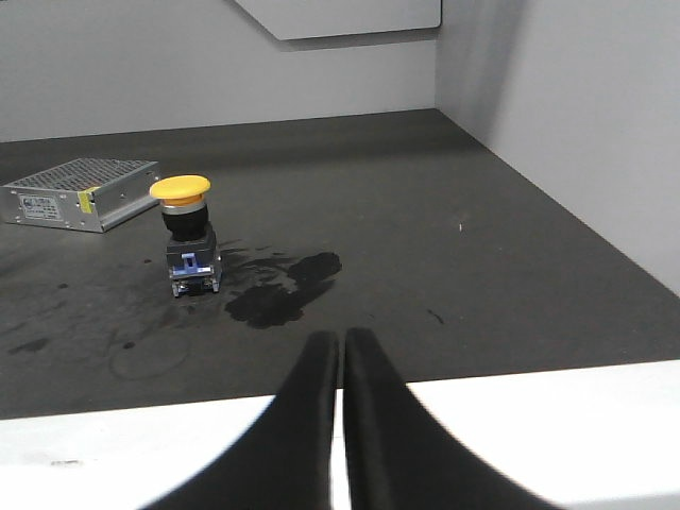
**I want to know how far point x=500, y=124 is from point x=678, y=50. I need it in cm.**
29.8 cm

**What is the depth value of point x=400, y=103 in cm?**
92.6 cm

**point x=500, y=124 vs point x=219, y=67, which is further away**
point x=219, y=67

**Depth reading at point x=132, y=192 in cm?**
52.2 cm

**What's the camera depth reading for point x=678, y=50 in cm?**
30.6 cm

